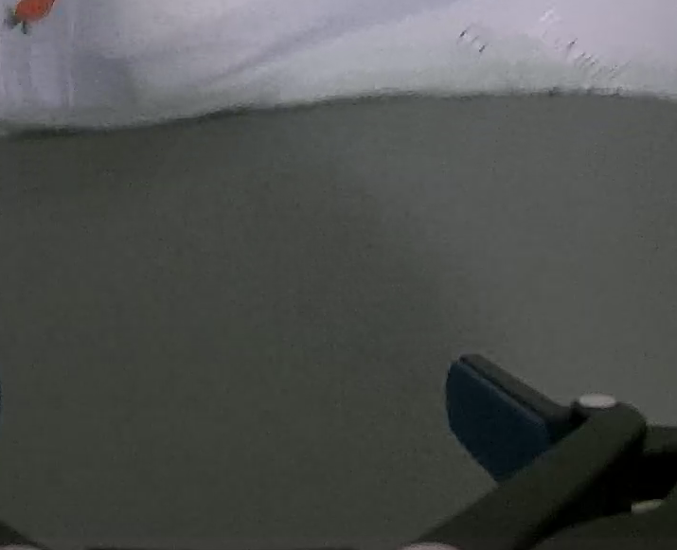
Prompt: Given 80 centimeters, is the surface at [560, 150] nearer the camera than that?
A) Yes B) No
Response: A)

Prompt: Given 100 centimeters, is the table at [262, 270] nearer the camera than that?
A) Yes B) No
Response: A)

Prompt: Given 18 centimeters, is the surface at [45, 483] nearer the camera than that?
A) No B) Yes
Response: A)

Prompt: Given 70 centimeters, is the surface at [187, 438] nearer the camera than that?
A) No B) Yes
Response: B)

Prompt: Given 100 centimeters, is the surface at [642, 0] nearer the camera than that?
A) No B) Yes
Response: B)

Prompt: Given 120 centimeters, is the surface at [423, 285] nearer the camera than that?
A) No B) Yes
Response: B)

